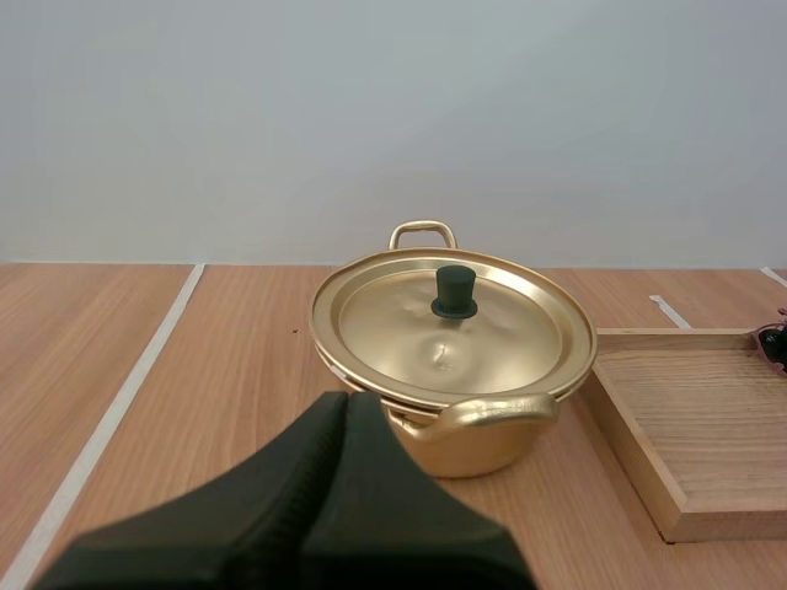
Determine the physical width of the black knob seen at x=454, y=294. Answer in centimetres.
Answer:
2.0 centimetres.
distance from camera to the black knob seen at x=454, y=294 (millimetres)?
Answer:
273 millimetres.
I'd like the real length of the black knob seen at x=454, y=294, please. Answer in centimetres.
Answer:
3.1 centimetres.
